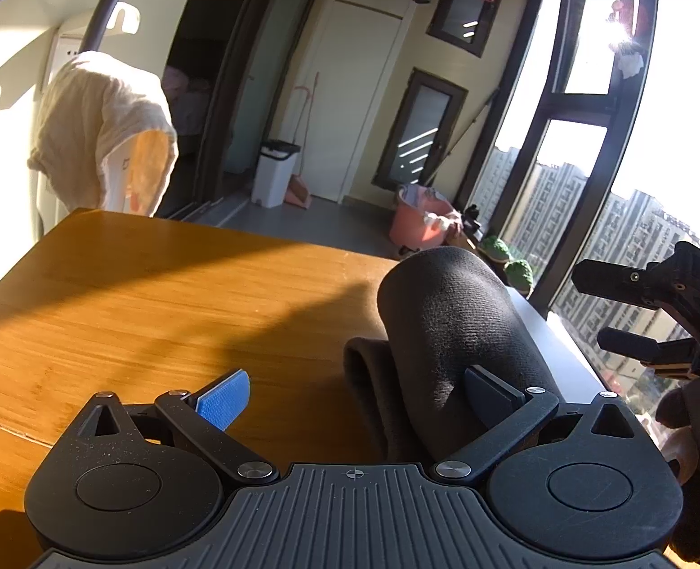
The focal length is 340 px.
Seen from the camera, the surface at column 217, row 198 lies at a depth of 1.7 meters.
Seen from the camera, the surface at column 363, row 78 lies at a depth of 2.1 meters.
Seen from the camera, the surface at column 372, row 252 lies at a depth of 1.9 meters.
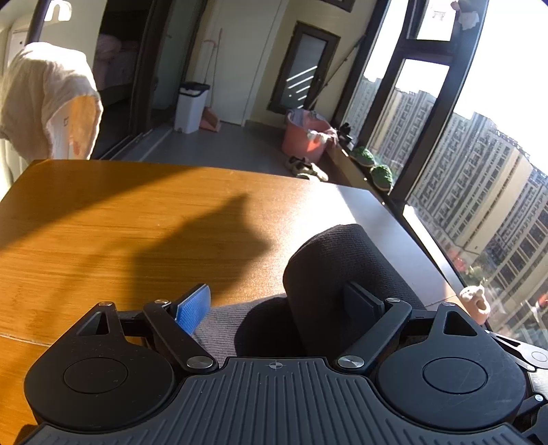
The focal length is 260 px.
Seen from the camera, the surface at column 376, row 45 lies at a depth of 1.8 meters.
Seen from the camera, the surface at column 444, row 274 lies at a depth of 0.9 meters.
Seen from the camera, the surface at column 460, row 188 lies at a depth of 1.0 meters.
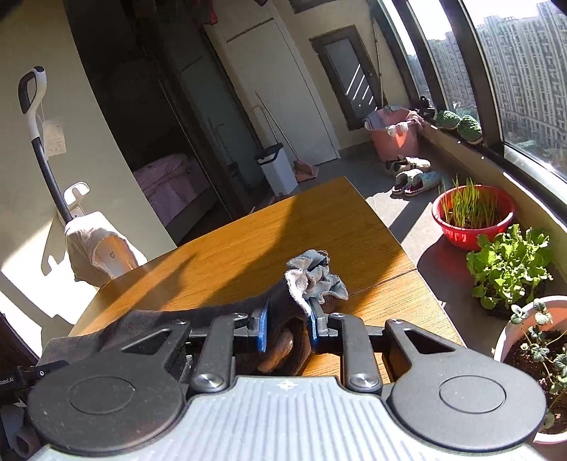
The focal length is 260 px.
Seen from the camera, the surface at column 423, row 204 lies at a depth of 1.2 meters.
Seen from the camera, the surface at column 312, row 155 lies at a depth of 2.4 meters.
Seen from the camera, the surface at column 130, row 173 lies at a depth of 0.9 meters.
